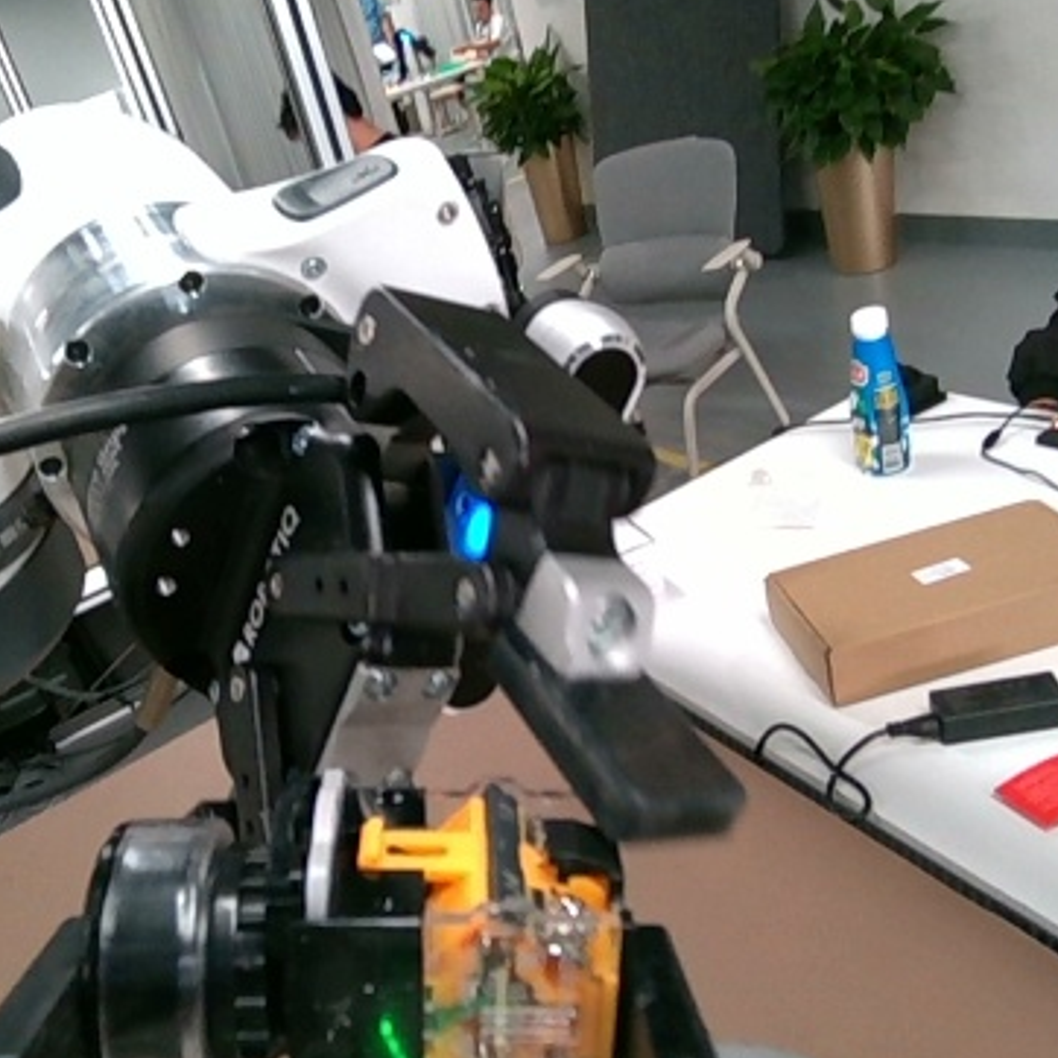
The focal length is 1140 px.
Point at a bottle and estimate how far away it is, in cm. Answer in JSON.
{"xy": [881, 401], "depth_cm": 138.0}
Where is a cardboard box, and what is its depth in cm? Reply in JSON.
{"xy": [1003, 583], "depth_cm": 104.8}
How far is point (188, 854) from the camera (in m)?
0.14
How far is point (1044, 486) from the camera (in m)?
1.30
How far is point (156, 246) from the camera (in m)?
0.28
